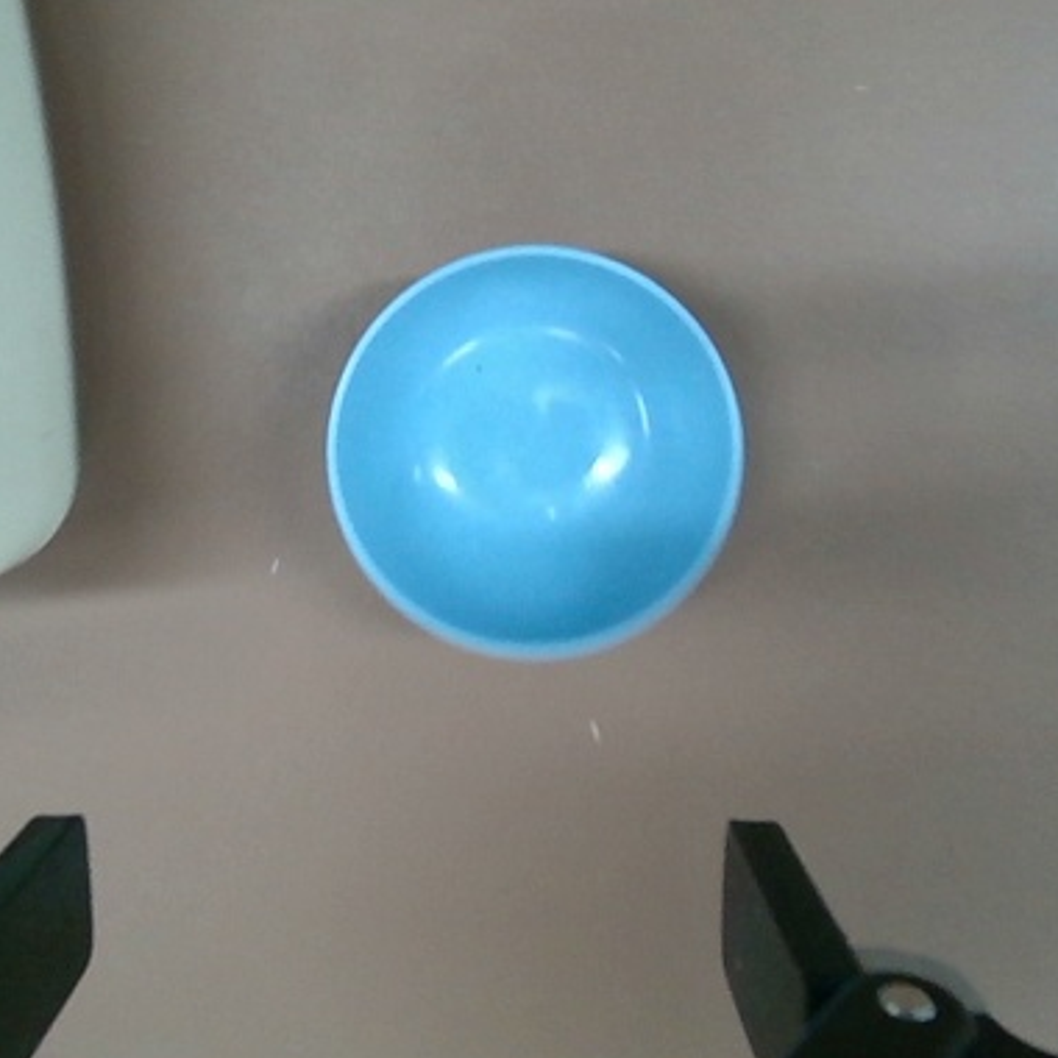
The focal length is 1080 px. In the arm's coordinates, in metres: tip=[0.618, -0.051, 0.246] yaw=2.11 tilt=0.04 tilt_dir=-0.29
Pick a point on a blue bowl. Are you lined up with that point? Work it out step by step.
Blue bowl: at (535, 430)
Where the gripper would land: (465, 578)
Error right in the picture ≈ 0.026 m
Error up in the picture ≈ 0.051 m
Picture right, in the arm's axes = (cos(yaw), sin(yaw)) = (cos(2.11), sin(2.11)) = (-0.513, 0.858)
Picture up, in the arm's axes = (-sin(yaw), cos(yaw)) = (-0.858, -0.513)
Move = error right * picture right + error up * picture up = 0.026 * (-0.513, 0.858) + 0.051 * (-0.858, -0.513) = (-0.057, -0.004) m
Goal = tip + move = (0.618, -0.051) + (-0.057, -0.004) = (0.561, -0.055) m
Distance to move = sqrt((-0.057)^2 + (-0.004)^2) = 0.057 m
Lined up (within 0.02 m)? 0.057 >= 0.02, so no
